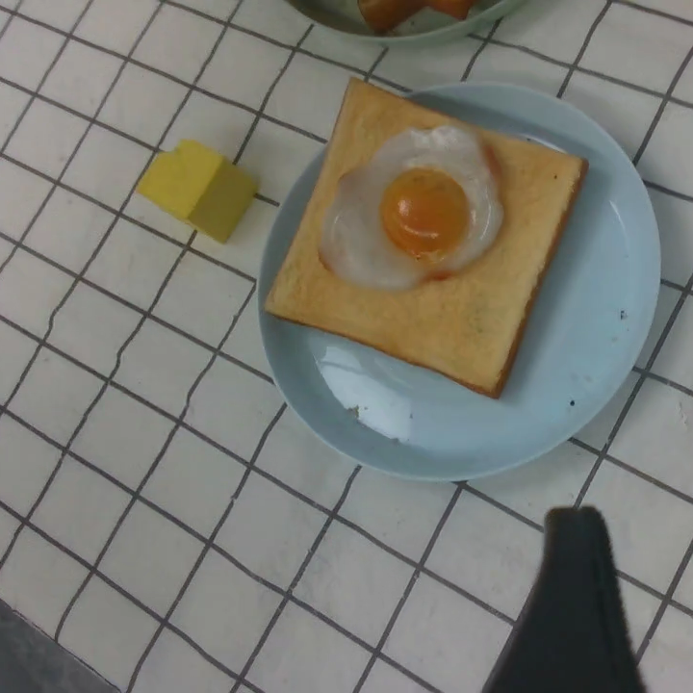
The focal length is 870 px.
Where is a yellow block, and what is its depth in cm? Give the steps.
Position in the image: (193, 184)
Opposite edges: (178, 218), (219, 153)
Size in pixels = sqrt((219 - 178)^2 + (218 - 153)^2) = 77 px
True size: about 3.7 cm
Distance = focal length * true size / size in pixels = 870 * 3.7 / 77 = 41.8 cm
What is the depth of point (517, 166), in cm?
39.4
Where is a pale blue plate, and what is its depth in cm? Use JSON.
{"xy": [395, 415], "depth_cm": 40.9}
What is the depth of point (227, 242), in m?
0.458
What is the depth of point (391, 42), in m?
0.439
